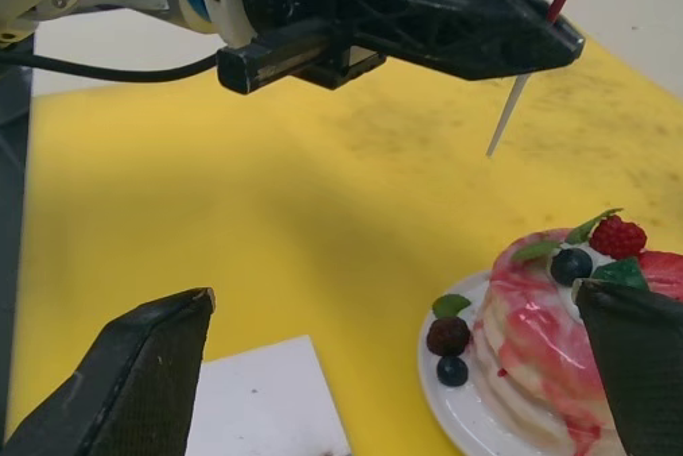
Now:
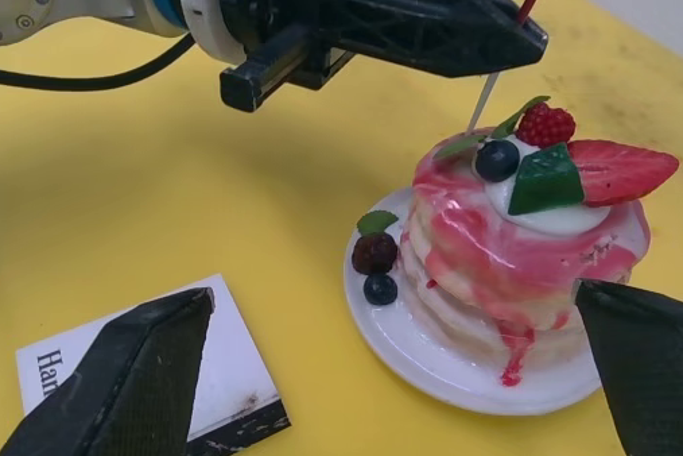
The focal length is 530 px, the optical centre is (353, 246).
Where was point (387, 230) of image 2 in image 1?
[460, 314]
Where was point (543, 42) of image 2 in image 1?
moved
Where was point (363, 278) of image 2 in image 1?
[436, 359]
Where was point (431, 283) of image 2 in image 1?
[502, 373]
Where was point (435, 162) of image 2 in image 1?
[512, 262]
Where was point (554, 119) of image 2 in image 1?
[626, 233]
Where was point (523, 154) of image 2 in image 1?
[596, 264]
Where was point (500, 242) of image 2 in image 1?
[571, 343]
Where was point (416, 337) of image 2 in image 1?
[484, 419]
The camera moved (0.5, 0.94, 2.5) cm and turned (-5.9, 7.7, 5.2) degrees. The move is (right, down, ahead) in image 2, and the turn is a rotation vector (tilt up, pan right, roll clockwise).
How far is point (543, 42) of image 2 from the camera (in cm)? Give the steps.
In image 1: it moved, so can't triangulate
Depth by eye ≈ 16.4 cm
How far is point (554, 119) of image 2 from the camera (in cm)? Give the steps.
In image 1: (626, 233)
Lens distortion: small
Without the rotation = (626, 233) rotated by (5.9, -7.7, -5.2) degrees = (539, 160)
Disparity in y = 160 − 119 = 41 px
Pixels from centre = 160 − 246 = -86 px
Depth = (focal length × move down − pixels from centre × move ahead) / disparity = (530 × 0.94 − (-86) × 2.5) / 41 = (498.2 − (-215)) / 41 = 713.2 / 41 = 17.4 cm
